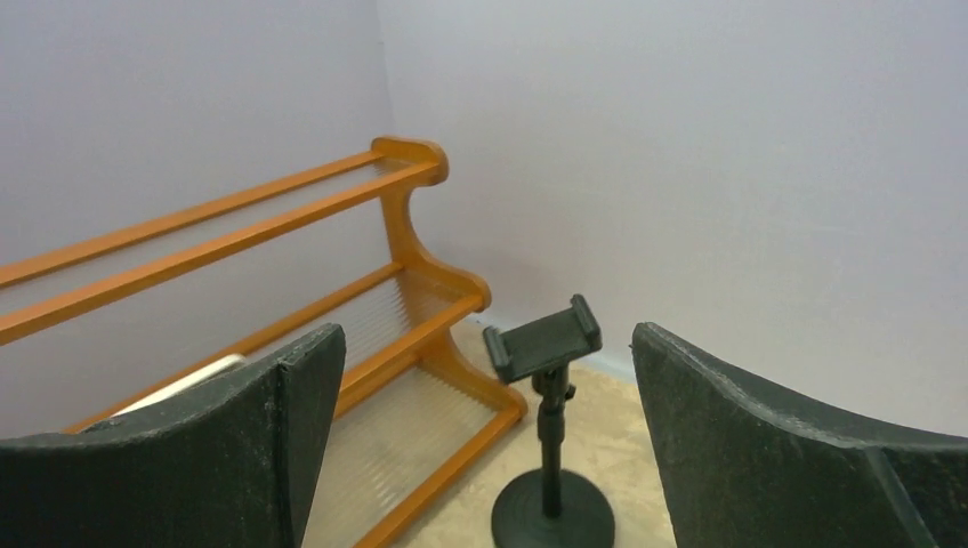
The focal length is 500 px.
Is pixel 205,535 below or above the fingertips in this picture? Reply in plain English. In the picture, pixel 205,535 is below the fingertips.
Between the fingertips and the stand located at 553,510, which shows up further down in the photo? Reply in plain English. The stand located at 553,510 is further down in the photo.
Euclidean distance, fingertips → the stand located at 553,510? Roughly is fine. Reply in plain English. It measures 14 inches.
